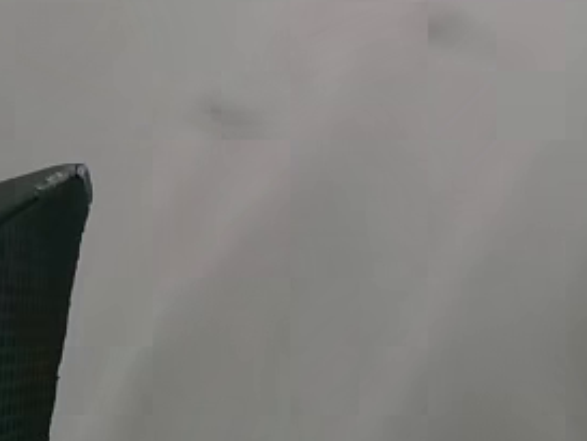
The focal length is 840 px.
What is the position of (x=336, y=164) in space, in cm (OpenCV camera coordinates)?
(0.9, -1.2, 18.1)

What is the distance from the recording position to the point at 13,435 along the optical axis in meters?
0.076

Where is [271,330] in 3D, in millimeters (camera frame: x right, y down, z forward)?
(-4, 21, 165)

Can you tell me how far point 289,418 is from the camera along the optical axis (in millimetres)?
156

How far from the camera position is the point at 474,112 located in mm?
181

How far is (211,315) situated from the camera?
16.8 centimetres

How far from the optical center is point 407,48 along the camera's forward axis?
0.192 metres

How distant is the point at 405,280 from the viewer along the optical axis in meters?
0.165

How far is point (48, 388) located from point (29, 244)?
1.5 centimetres

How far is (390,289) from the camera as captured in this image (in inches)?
6.50

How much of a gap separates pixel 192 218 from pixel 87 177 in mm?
77

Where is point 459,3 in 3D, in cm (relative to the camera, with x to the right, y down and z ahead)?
(3.9, -5.1, 19.5)

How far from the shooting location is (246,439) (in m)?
0.154

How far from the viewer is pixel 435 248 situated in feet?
0.548

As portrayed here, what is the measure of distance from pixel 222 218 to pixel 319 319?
1.21 inches
